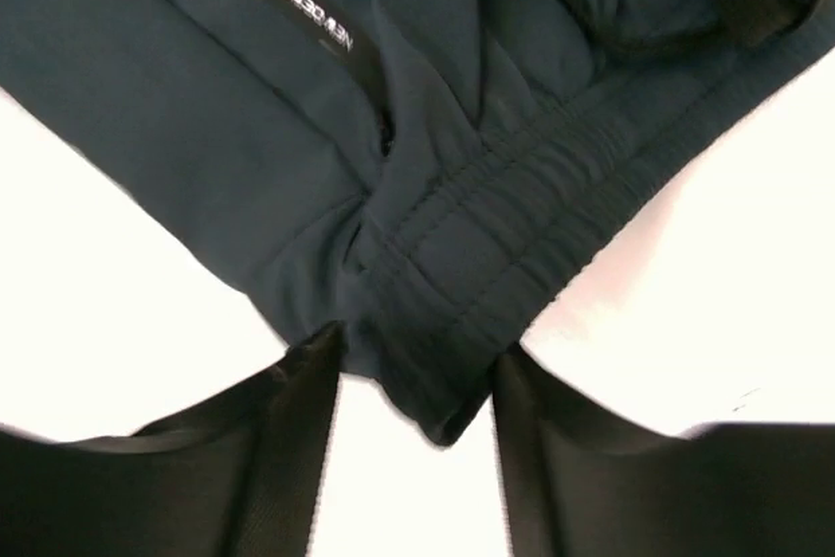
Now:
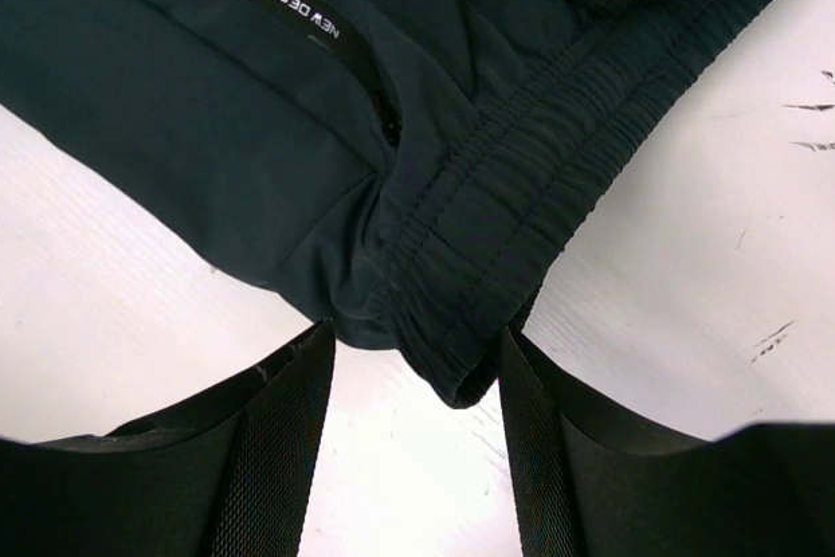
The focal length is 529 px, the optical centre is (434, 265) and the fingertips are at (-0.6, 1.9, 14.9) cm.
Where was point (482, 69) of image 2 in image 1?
[491, 97]
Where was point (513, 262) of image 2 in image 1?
[497, 305]
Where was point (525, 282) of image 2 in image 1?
[507, 329]
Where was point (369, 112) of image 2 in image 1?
[372, 127]
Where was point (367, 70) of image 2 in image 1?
[375, 83]
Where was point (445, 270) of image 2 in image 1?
[419, 305]
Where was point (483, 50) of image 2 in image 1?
[495, 78]
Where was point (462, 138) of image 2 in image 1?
[458, 164]
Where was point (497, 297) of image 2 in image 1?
[474, 343]
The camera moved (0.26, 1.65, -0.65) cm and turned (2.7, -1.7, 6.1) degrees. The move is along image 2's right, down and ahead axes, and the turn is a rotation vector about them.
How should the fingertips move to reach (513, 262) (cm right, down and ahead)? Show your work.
Match in image 1: (497, 305)
Lens distortion: small
Without the rotation = (497, 305) rotated by (-2.7, 1.7, -6.1) degrees = (519, 323)
Parallax in y = 323 - 262 = 61 px
Pixels from centre = 323 - 265 = 58 px
Depth = (focal length * move down - pixels from centre * move ahead) / parallax = (529 * 1.65 - 58 * (-0.65)) / 61 = (872.85 - (-37.7)) / 61 = 910.55 / 61 = 14.9 cm
Right of the camera = (x - centre x) * depth / focal length = (513 - 434) * 14.9 / 529 = 2.2 cm
Down from the camera = (y - centre y) * depth / focal length = (262 - 265) * 14.9 / 529 = -0.1 cm
Offset = (right, down, depth) - fingertips = (2.2, -0.1, 14.9) - (-0.6, 1.9, 14.9) = (2.8, -2.0, 0.0) cm
Is that point where the fingertips would close? no
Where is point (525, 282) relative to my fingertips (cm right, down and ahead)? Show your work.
Match in image 1: (507, 329)
Lens distortion: small
Without the rotation = (507, 329) rotated by (-2.7, 1.7, -6.1) degrees = (531, 346)
Parallax in y = 346 - 282 = 64 px
Pixels from centre = 346 - 265 = 81 px
Depth = (focal length * move down - pixels from centre * move ahead) / parallax = (529 * 1.65 - 81 * (-0.65)) / 64 = (872.85 - (-52.65)) / 64 = 925.5 / 64 = 14.5 cm
Right of the camera = (x - centre x) * depth / focal length = (525 - 434) * 14.5 / 529 = 2.5 cm
Down from the camera = (y - centre y) * depth / focal length = (282 - 265) * 14.5 / 529 = 0.5 cm
Offset = (right, down, depth) - fingertips = (2.5, 0.5, 14.5) - (-0.6, 1.9, 14.9) = (3.1, -1.4, -0.4) cm
Is that point where the fingertips would close? maybe
